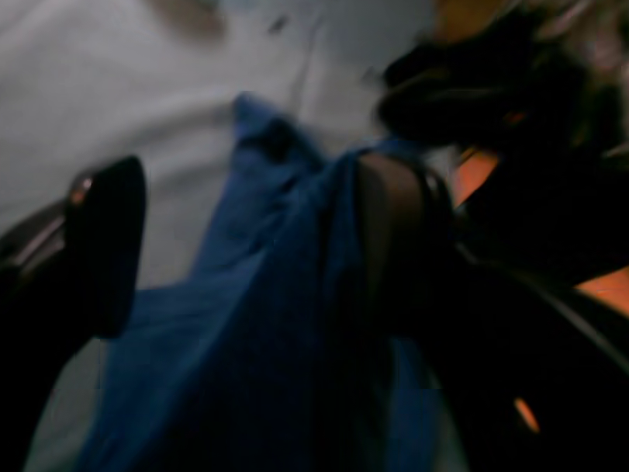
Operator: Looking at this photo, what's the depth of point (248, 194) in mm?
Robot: 291 millimeters.
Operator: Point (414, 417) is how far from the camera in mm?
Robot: 242 millimeters.
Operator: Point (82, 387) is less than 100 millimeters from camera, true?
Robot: Nope.
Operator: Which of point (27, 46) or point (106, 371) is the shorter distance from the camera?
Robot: Point (106, 371).
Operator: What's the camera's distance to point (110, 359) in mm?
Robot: 205 millimeters.
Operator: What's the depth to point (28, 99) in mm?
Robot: 266 millimeters.
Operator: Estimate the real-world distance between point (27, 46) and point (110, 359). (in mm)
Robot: 252 millimeters.
